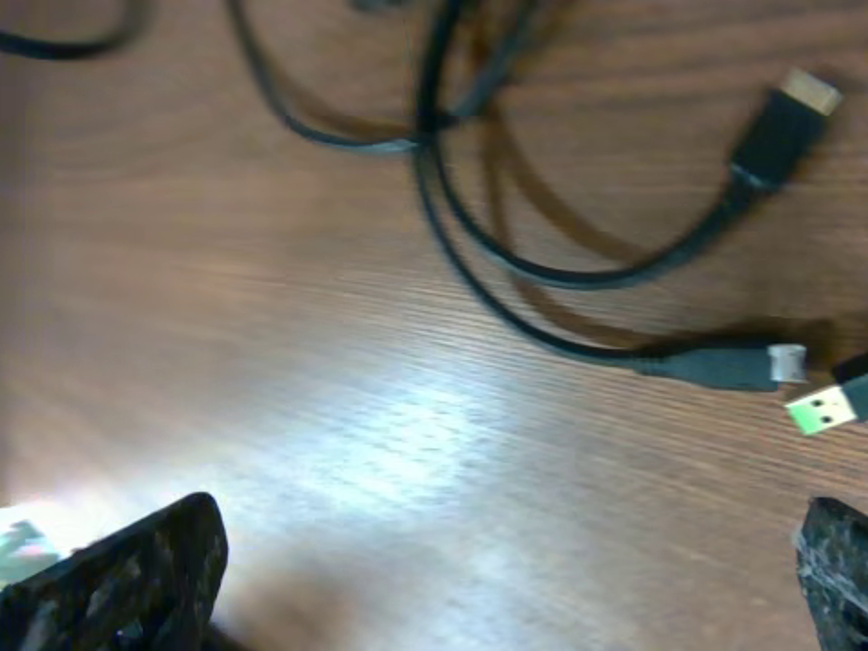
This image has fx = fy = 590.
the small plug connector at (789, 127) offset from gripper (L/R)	3 in to the right.
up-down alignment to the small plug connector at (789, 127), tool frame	2 in up.
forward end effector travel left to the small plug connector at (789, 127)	3 in.
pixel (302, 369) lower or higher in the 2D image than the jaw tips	Higher.
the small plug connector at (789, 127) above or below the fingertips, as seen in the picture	Above.
